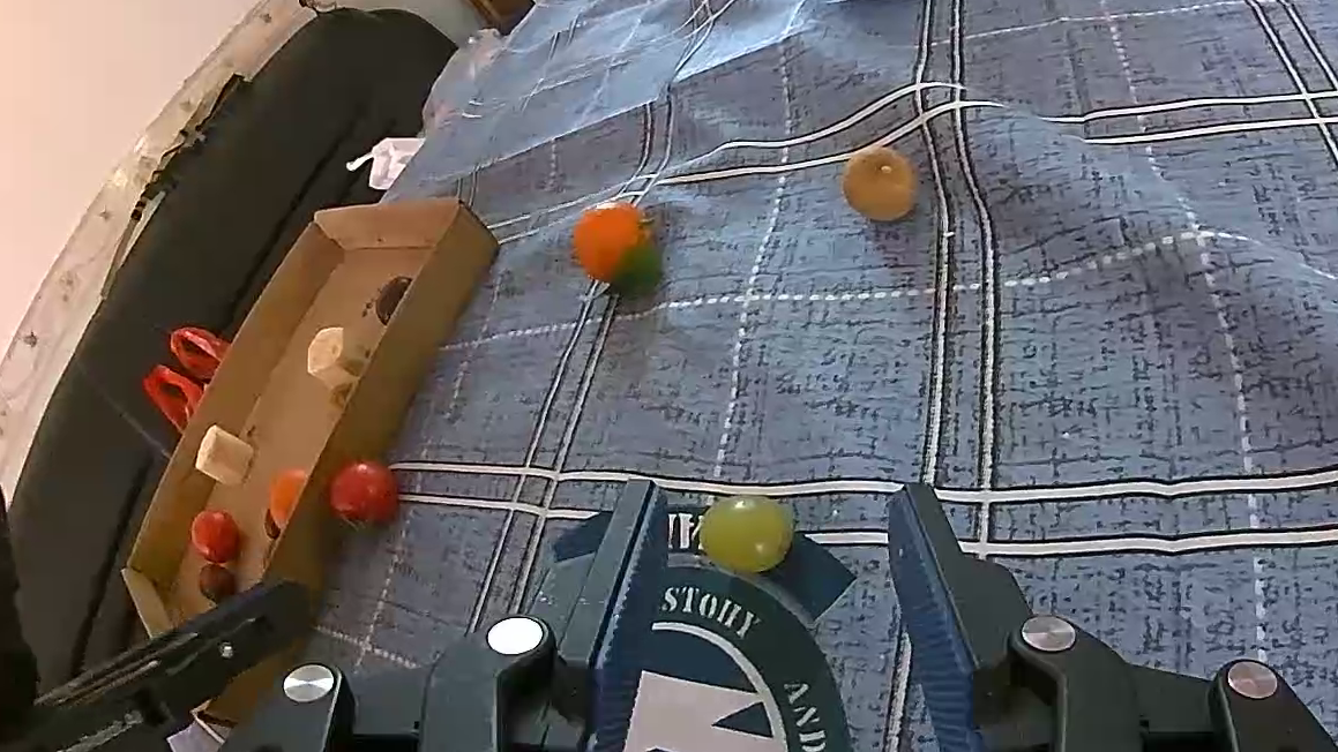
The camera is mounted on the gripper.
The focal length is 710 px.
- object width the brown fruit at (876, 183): 2.6 centimeters
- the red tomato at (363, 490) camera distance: 26.8 centimeters
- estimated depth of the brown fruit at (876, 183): 24.2 centimeters
